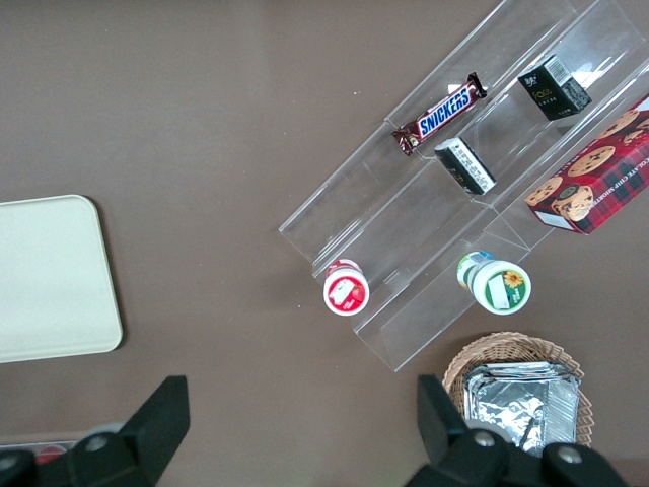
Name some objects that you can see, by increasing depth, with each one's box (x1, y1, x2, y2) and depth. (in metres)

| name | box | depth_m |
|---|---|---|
| white green cup | [457, 251, 531, 315] | 0.379 |
| white red cup | [323, 259, 370, 317] | 0.444 |
| small black box | [435, 137, 496, 195] | 0.445 |
| brown chocolate bar | [391, 73, 487, 155] | 0.511 |
| clear acrylic display rack | [280, 0, 649, 370] | 0.609 |
| round wicker basket | [443, 332, 594, 446] | 0.618 |

